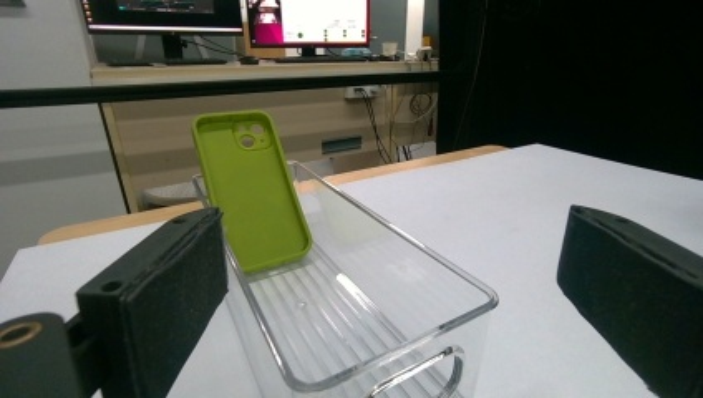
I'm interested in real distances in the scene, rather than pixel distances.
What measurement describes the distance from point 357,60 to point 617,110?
1.193 metres

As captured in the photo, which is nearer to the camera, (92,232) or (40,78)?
(92,232)

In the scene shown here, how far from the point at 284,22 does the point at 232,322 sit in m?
1.787

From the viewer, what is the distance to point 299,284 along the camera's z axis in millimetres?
293

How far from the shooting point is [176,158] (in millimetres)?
1379

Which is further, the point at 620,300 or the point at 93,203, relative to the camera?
the point at 93,203

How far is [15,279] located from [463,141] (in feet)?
5.182

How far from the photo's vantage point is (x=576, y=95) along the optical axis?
4.401 feet

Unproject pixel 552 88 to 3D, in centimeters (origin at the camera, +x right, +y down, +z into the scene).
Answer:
(80.1, -43.9, 143.0)

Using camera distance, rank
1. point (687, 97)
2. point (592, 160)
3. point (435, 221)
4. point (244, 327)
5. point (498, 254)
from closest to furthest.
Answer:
1. point (244, 327)
2. point (498, 254)
3. point (435, 221)
4. point (592, 160)
5. point (687, 97)

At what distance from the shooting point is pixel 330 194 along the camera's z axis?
0.963ft

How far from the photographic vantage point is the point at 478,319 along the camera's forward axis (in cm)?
15.9

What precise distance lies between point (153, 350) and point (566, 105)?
1.631m

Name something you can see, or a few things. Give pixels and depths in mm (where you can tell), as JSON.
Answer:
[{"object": "clear plastic tray", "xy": [390, 274]}, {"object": "green phone case", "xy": [251, 193], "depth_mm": 328}]

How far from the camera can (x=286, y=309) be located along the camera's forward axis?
26.6cm

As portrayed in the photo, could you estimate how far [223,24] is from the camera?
64.38 inches

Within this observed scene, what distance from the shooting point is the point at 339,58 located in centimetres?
186.7

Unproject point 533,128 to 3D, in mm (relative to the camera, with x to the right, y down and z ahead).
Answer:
(786, -304, 1560)
